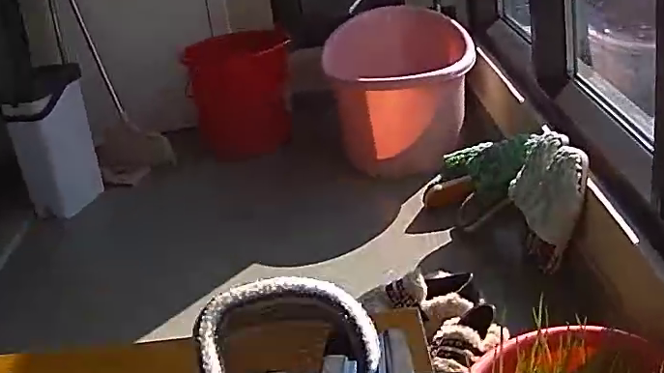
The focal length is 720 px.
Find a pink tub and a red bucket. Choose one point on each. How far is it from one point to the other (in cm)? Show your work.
Pink tub: pixel (398, 90), depth ≈ 181.4 cm
Red bucket: pixel (239, 90), depth ≈ 207.0 cm
Offset in the image plane ≈ 45.4 cm
Depth offset = 207.0 − 181.4 = 25.6 cm
Distance = √(offset in the image plane² + depth offset²) = √(45.4² + 25.6²) = 52.1 cm
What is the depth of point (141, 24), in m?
2.263
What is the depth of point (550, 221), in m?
1.362
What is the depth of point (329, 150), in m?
2.142
